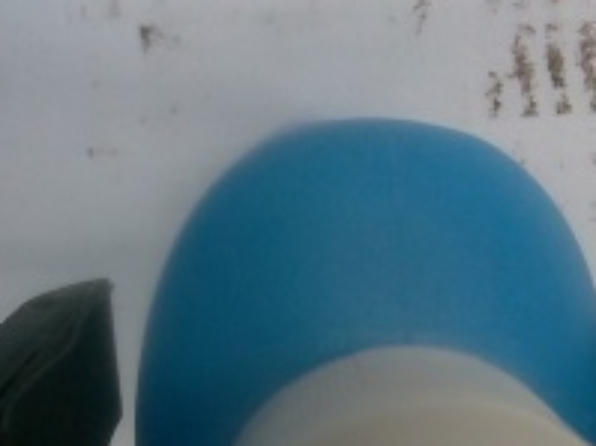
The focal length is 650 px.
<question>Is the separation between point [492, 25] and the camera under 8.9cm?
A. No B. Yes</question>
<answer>A</answer>
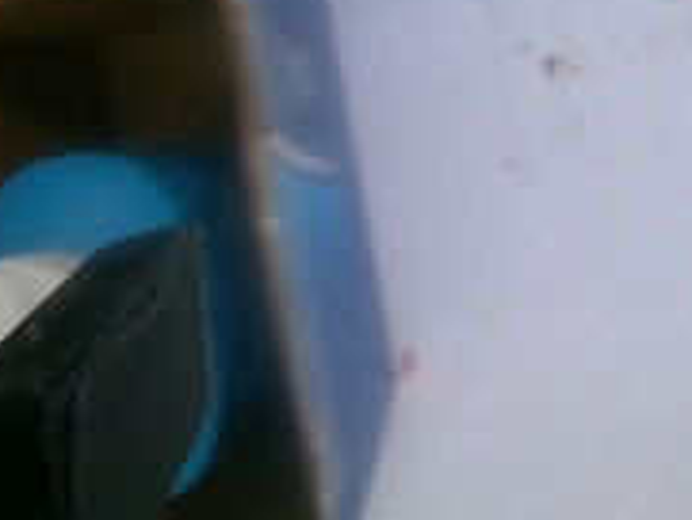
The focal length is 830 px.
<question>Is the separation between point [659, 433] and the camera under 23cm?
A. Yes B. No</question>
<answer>B</answer>
